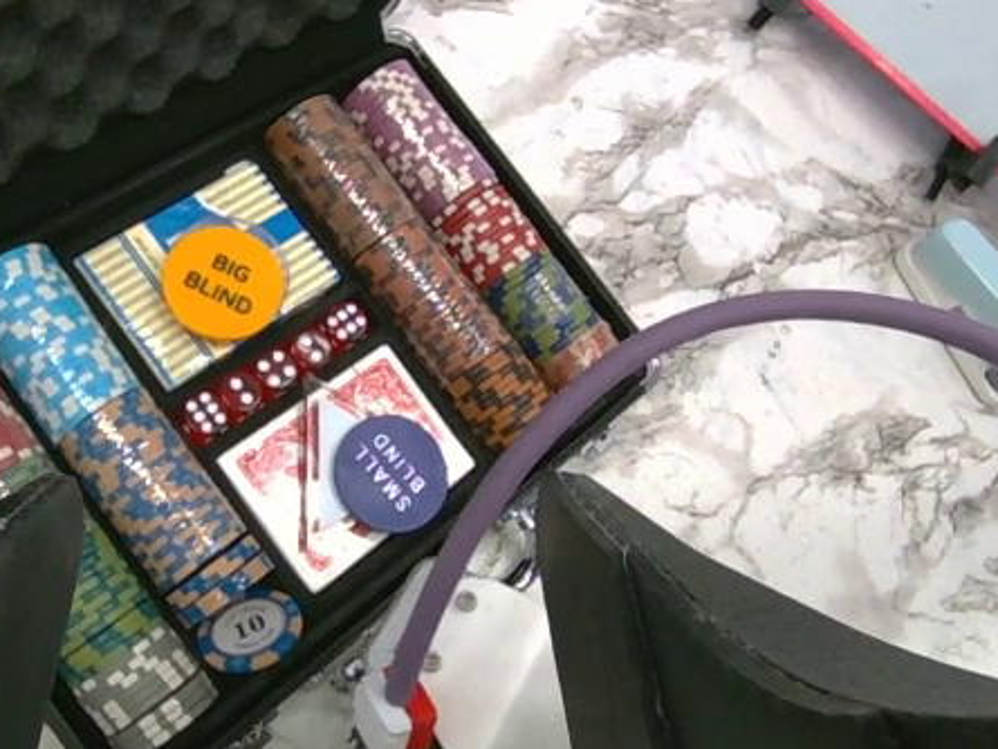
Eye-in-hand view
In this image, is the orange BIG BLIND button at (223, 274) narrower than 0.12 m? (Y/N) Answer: Y
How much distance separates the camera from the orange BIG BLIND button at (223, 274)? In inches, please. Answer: 15.3
